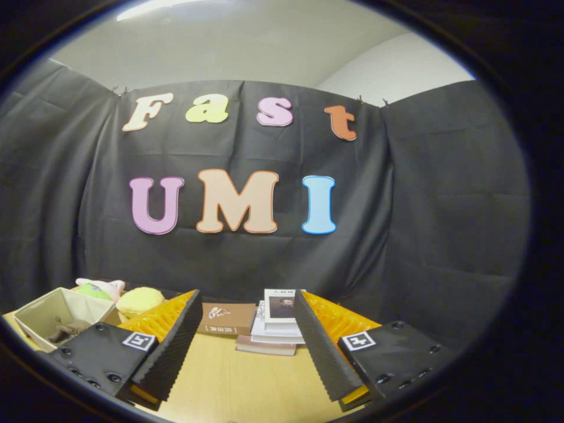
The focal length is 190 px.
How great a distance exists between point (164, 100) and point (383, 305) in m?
1.904

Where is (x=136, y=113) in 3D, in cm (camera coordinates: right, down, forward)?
(-86.0, -71.8, 77.5)

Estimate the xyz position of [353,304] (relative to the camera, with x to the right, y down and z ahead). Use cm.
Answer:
(42.6, 58.8, 91.5)

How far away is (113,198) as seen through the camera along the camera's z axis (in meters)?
0.729

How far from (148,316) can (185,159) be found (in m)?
0.908

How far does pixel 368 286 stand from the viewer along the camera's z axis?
936 millimetres

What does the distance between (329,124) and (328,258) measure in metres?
0.824

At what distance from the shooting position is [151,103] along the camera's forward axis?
31.55 inches

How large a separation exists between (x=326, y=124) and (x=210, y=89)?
72.2 centimetres

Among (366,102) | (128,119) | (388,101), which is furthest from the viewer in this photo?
(366,102)

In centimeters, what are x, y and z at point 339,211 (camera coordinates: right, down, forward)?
(28.6, 0.0, 93.0)

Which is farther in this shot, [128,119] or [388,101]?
[388,101]

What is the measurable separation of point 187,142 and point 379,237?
1.156 meters

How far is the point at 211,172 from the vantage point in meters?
0.833

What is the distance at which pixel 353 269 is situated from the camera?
910mm

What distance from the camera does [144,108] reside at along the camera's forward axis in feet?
2.581

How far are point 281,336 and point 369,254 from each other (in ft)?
2.405

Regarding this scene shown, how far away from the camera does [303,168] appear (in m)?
0.917

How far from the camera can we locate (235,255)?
2.706 ft

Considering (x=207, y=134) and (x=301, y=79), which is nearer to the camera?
(x=207, y=134)

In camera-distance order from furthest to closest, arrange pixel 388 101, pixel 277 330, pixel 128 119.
1. pixel 388 101
2. pixel 128 119
3. pixel 277 330

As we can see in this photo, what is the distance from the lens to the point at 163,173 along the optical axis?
793 millimetres
